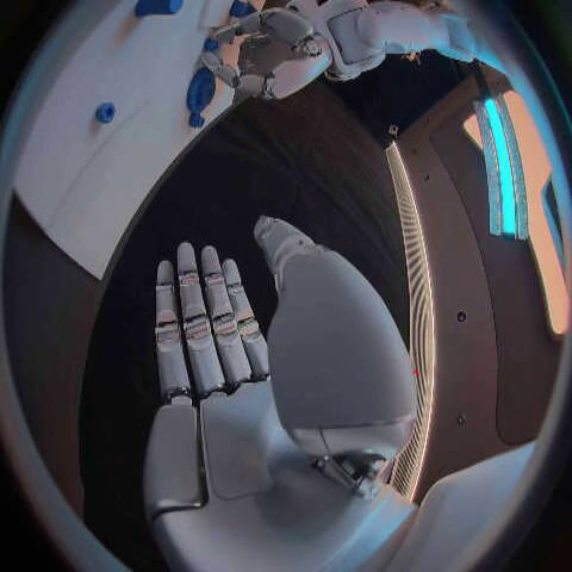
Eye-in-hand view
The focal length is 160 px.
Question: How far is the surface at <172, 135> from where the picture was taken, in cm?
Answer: Seen from the camera, the surface at <172, 135> lies at a depth of 15.3 centimeters.

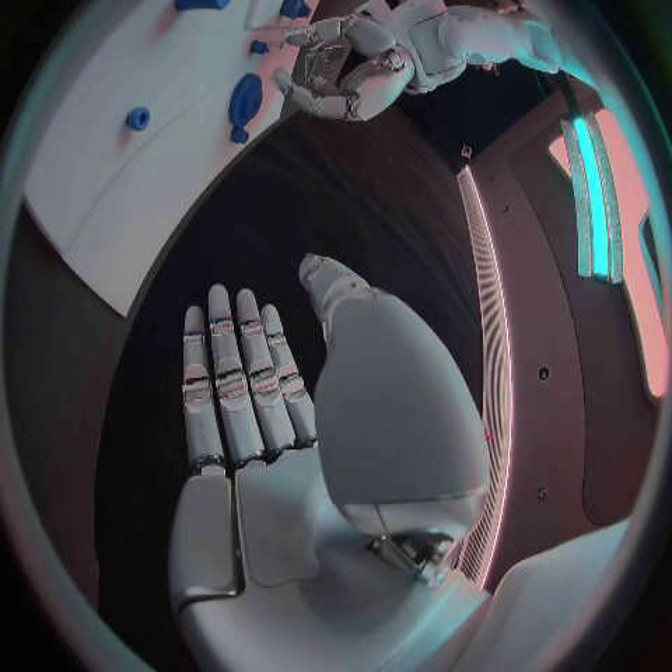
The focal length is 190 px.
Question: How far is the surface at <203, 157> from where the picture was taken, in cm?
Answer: Seen from the camera, the surface at <203, 157> lies at a depth of 15.0 centimeters.

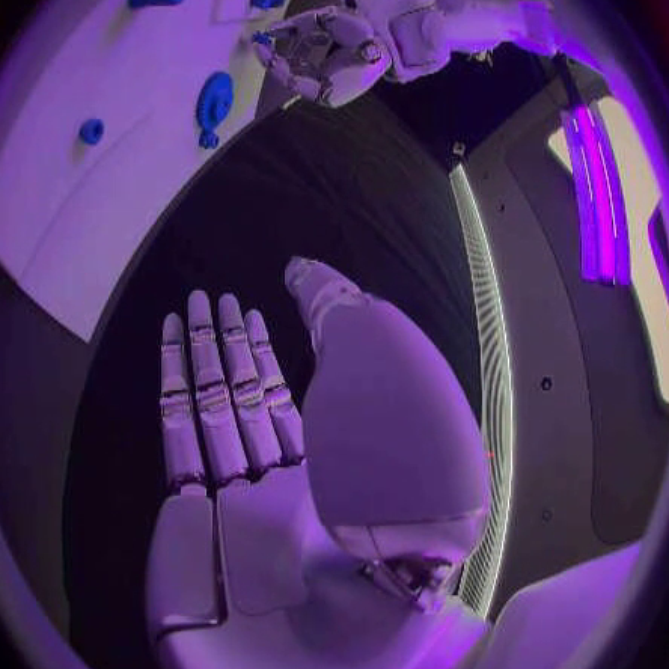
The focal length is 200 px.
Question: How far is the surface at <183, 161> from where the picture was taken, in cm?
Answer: Seen from the camera, the surface at <183, 161> lies at a depth of 15.9 centimeters.

